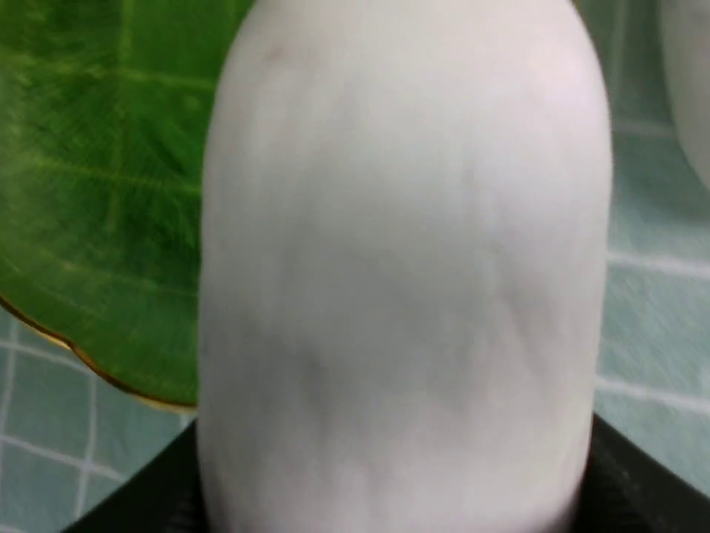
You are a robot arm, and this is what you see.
- Range to pixel (266,343) in cm?
= 7.2
- How far off is pixel (118,193) from whoever took this picture in cm?
= 28.8
- Checking: how far is pixel (267,235) from pixel (183,376) in cm?
= 18.8
- Using depth, how far is pixel (705,226) from pixel (57,389) in cm?
= 27.0
- Can you tell if pixel (267,235) is closer to the camera than pixel (57,389)?
= yes
- How far apart are pixel (266,343) and pixel (118,193) in real space, point to point in cm?
= 23.8
- Camera-to-pixel (274,450) range in cm?
= 7.3
